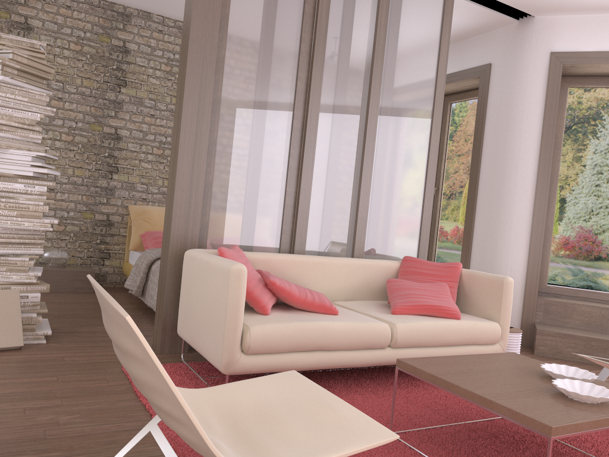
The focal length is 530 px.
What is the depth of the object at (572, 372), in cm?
249.9
